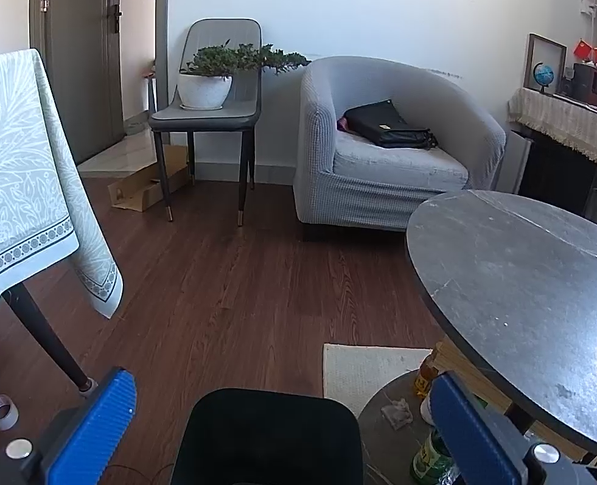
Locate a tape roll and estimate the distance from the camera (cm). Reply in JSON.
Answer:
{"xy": [2, 412], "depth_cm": 60.2}

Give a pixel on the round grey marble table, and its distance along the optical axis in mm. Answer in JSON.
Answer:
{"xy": [569, 314], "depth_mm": 280}

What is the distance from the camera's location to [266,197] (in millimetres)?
1748

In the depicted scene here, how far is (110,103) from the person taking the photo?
7.827 ft

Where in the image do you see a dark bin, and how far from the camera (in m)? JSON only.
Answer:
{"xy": [268, 473], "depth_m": 0.574}

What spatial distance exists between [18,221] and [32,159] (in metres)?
0.079

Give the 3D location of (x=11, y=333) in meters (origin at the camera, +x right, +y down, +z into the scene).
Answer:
(-0.845, 0.255, 0.842)

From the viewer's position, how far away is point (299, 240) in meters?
1.412

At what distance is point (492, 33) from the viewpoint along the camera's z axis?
56.95 inches

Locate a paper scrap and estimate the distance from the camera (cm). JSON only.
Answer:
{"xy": [396, 412], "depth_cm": 62.0}

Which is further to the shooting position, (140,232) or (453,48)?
(453,48)

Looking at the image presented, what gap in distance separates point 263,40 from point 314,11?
27.2 cm

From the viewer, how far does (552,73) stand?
1399 mm

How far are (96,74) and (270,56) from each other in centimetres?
154.0

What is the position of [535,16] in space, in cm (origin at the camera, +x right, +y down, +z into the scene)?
(121.4, -116.5, 135.5)

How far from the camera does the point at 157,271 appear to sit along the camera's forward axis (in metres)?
1.171

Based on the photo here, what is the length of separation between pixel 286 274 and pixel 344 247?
0.288m

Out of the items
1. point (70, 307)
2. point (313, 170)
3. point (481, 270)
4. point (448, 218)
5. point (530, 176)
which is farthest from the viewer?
point (530, 176)

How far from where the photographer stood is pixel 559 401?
19.4 centimetres

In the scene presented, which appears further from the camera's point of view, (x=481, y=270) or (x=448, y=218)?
(x=448, y=218)

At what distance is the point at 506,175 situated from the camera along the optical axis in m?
1.654
